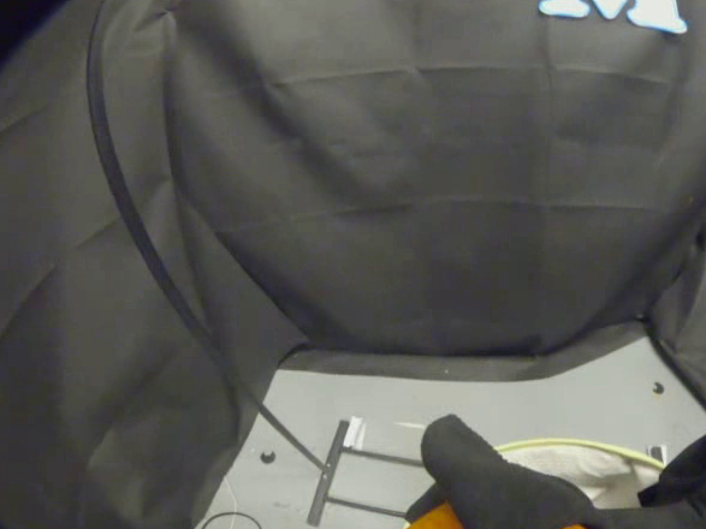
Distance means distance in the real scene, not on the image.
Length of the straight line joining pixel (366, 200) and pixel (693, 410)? The 3D distance between pixel (366, 200) and pixel (693, 410) comes to 1145mm.
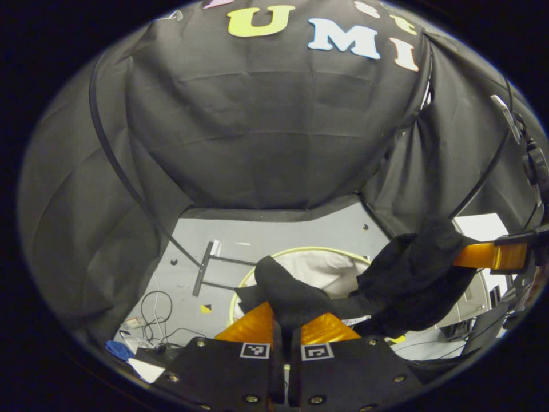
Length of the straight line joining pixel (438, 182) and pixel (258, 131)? The 3D distance between pixel (438, 182) and pixel (258, 131) comes to 1045mm.
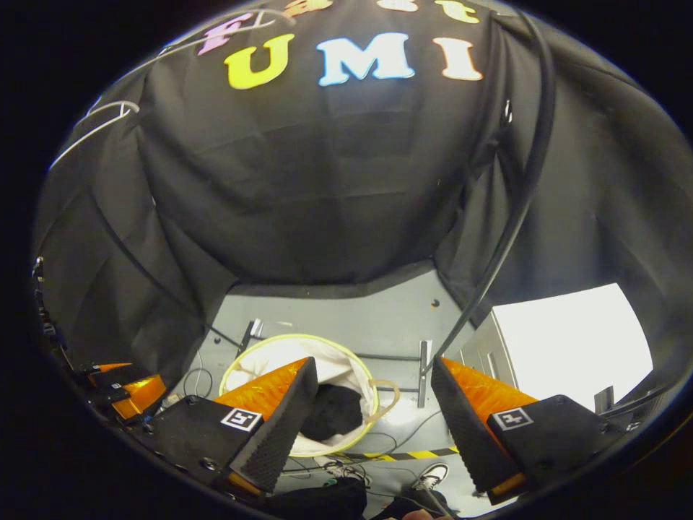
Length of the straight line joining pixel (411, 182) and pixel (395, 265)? The 3D distance between pixel (411, 182) and pixel (395, 265) comes to 508mm.
